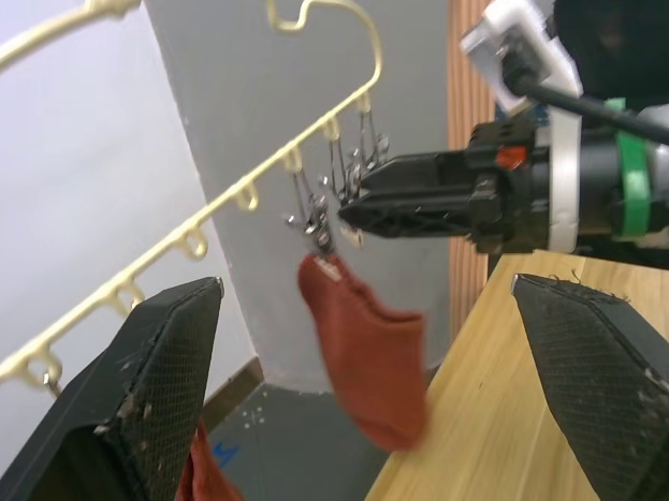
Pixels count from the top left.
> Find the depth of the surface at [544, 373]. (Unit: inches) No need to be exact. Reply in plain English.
It's 4 inches away.
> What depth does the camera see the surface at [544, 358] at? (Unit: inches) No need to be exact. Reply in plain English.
I'd estimate 4 inches.
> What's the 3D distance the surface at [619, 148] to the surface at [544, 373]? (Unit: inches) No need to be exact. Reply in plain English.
I'd say 5 inches.
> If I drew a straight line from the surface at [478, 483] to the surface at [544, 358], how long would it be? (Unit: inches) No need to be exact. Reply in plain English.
I get 10 inches.
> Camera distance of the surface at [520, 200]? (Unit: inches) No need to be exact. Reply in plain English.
I'd estimate 7 inches.
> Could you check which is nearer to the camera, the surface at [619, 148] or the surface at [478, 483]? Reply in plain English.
It looks like the surface at [619, 148] is nearer.
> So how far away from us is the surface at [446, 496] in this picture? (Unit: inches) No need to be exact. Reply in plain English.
I'd say 12 inches.
